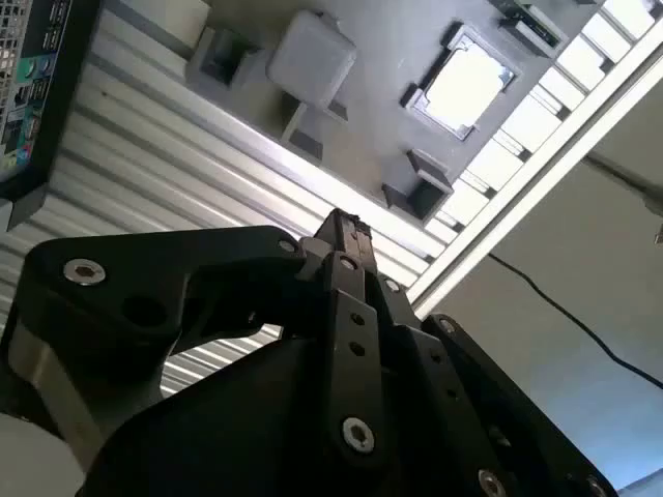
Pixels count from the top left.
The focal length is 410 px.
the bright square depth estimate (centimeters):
28.1
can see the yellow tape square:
False.
